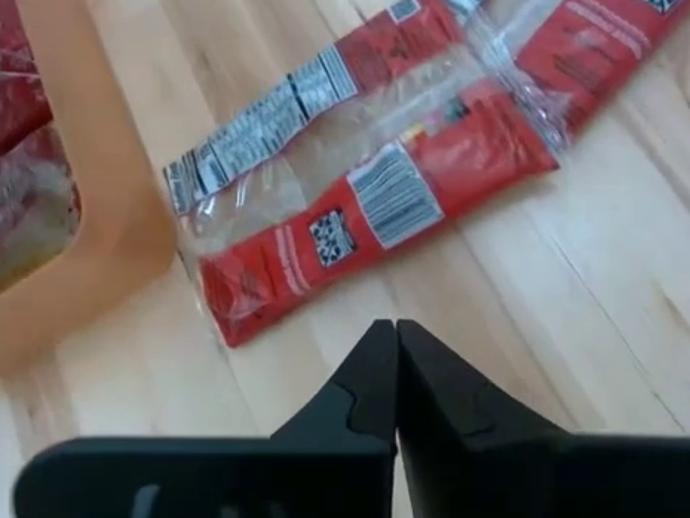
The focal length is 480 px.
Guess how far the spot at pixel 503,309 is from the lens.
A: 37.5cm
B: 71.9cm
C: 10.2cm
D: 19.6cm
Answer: D: 19.6cm
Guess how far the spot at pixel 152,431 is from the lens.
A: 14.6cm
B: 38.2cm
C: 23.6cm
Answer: C: 23.6cm
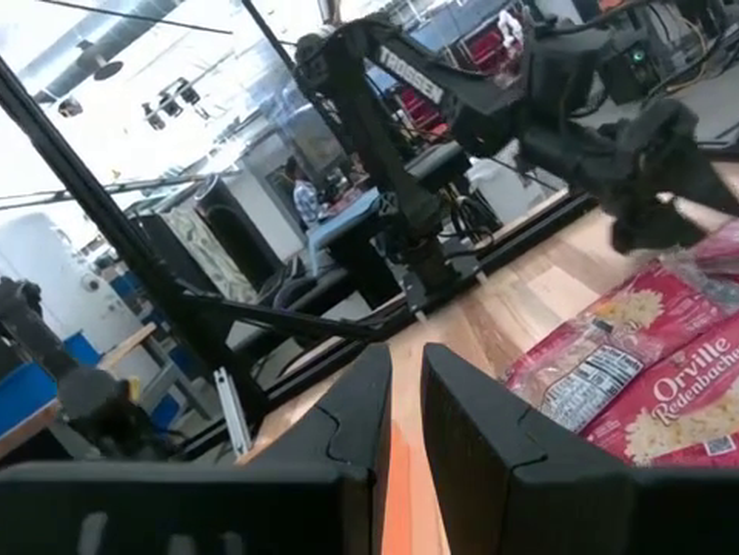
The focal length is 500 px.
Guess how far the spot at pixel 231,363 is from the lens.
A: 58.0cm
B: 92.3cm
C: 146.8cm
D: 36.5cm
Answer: B: 92.3cm
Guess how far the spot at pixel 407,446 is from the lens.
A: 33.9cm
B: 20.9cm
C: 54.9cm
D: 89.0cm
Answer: C: 54.9cm
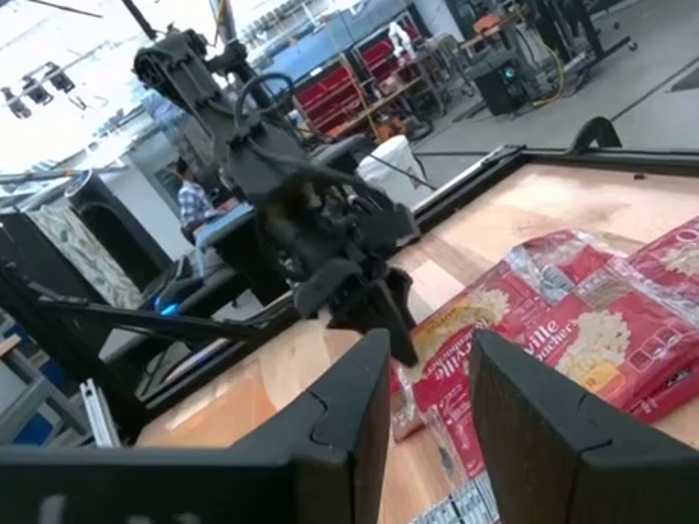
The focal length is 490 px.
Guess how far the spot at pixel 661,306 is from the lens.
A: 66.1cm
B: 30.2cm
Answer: B: 30.2cm
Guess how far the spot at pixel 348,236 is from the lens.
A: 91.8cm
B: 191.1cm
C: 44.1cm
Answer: C: 44.1cm
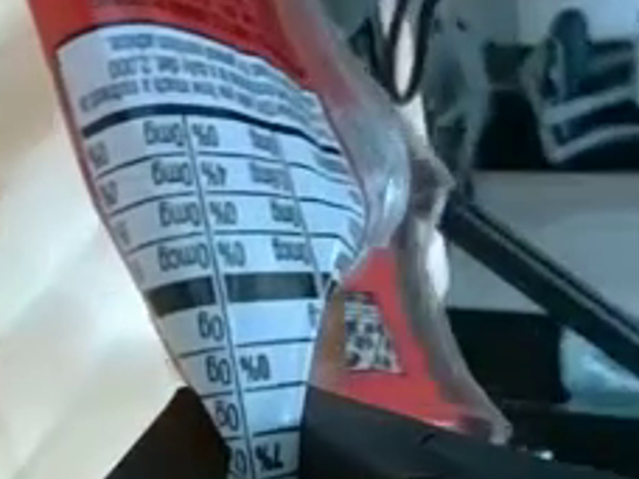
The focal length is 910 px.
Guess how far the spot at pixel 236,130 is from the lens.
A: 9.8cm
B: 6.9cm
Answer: A: 9.8cm
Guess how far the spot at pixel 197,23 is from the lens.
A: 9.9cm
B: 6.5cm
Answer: A: 9.9cm
